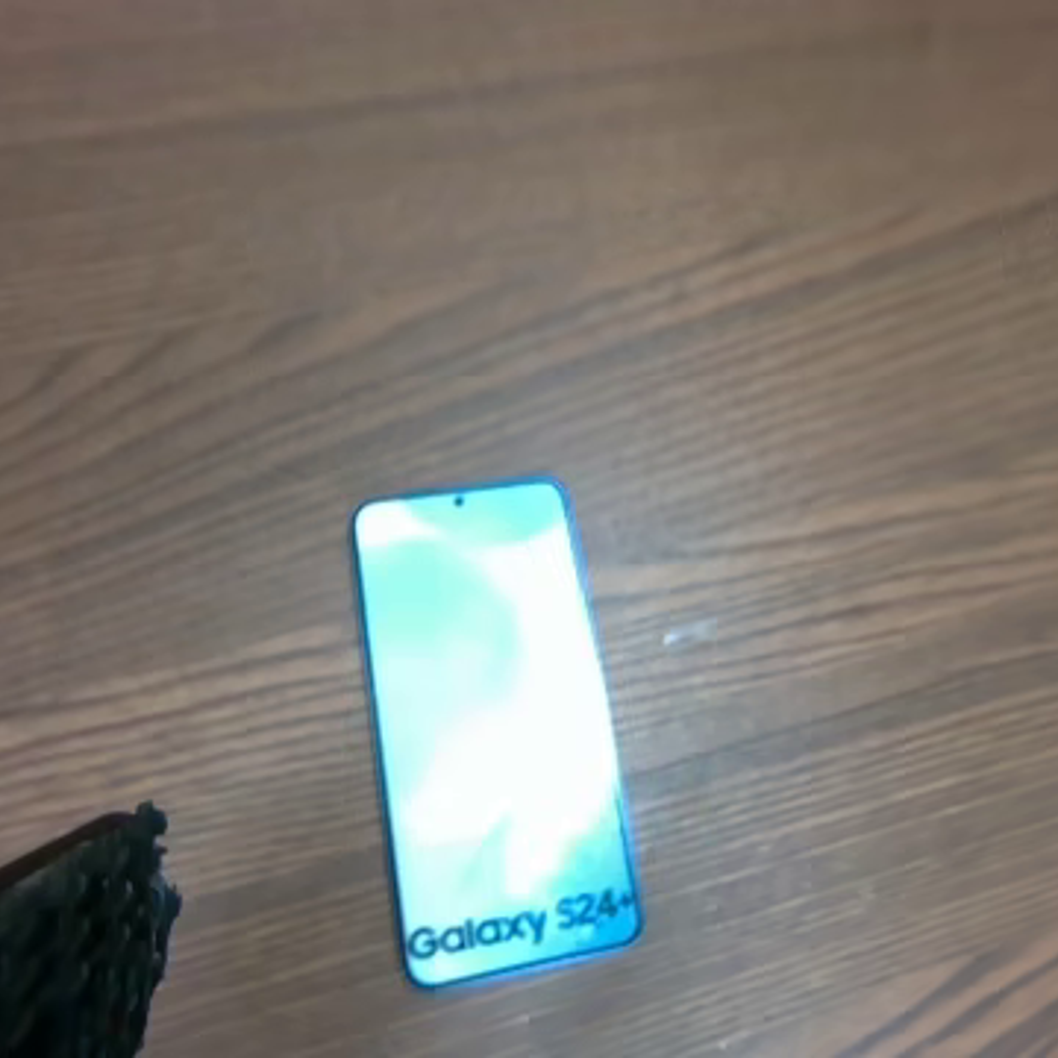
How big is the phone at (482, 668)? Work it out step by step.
True size ≈ 15.7 cm
Edges: (456, 490), (526, 964)
Size in pixels = √((526 - 456)² + (964 - 490)²) = 479 px
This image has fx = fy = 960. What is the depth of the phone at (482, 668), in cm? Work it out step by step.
Distance = focal length × true size / size in pixels = 960 × 15.7 / 479 = 31.5 cm
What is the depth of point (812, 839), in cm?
32.6
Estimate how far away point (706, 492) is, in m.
0.357
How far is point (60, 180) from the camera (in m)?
0.353
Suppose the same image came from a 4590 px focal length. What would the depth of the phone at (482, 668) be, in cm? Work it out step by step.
Distance = focal length × true size / size in pixels = 4590 × 15.7 / 479 = 150.4 cm
